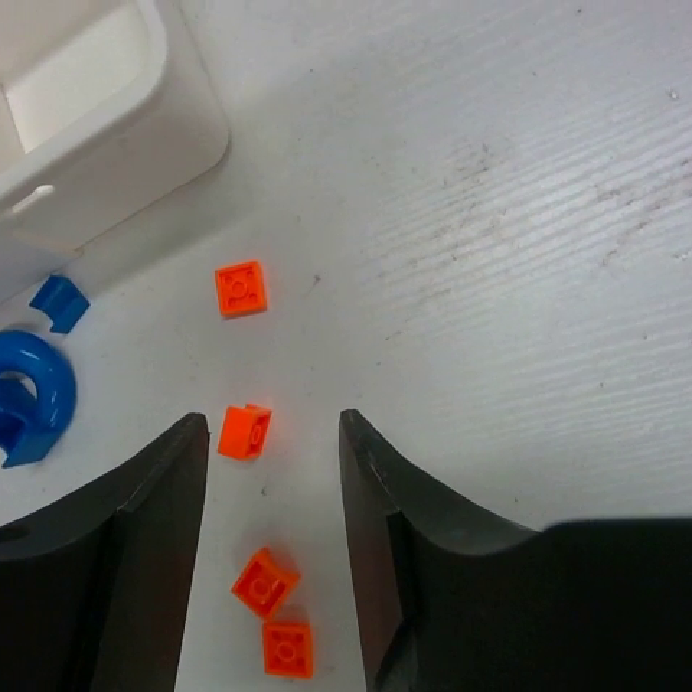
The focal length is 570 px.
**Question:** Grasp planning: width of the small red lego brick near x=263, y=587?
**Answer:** 1.6 cm

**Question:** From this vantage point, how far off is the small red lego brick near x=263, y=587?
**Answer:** 18.4 cm

